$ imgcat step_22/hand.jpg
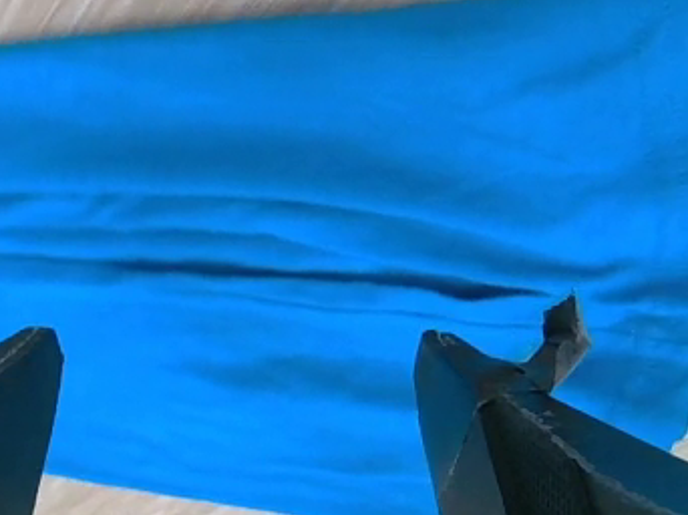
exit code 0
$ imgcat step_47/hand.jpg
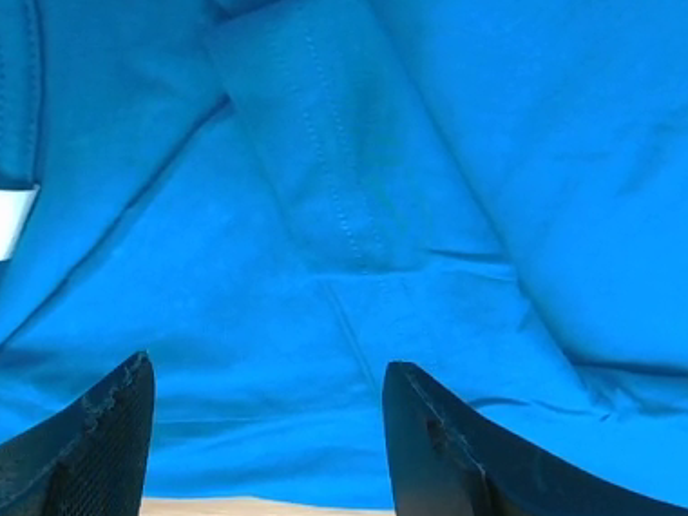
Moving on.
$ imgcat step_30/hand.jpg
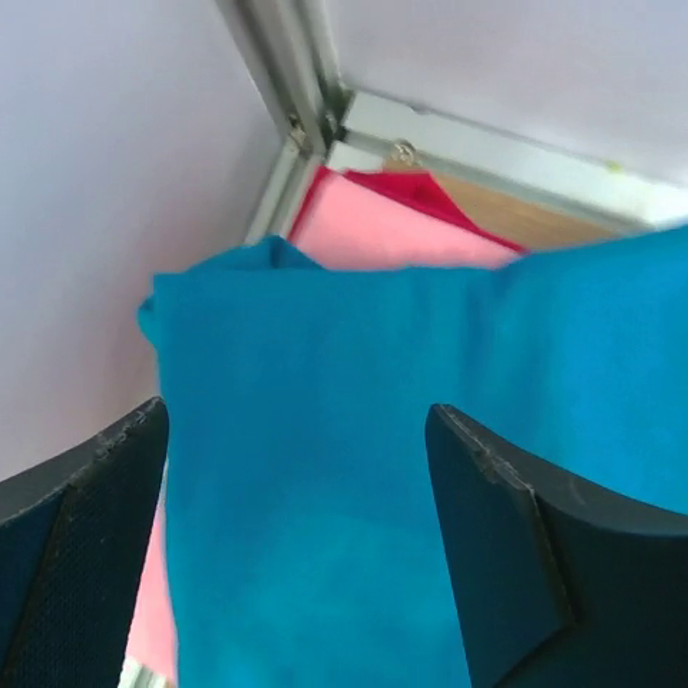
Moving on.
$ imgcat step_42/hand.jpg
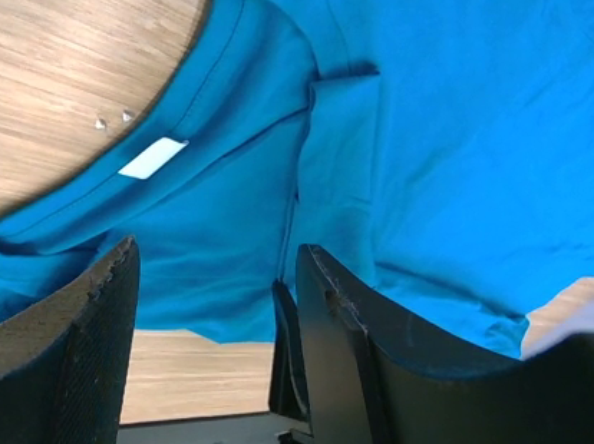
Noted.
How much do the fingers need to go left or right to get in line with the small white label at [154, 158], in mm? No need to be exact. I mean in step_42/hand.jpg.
left 30 millimeters
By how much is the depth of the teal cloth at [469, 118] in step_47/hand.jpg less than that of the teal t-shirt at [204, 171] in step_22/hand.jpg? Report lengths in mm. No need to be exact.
80 millimeters
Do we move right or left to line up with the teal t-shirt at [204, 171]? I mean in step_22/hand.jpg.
left
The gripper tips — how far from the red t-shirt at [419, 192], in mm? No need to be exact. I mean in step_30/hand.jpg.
about 136 millimeters
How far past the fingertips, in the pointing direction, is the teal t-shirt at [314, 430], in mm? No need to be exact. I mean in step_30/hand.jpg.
about 16 millimeters
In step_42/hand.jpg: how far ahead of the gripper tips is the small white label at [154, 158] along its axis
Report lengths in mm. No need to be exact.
about 78 millimeters
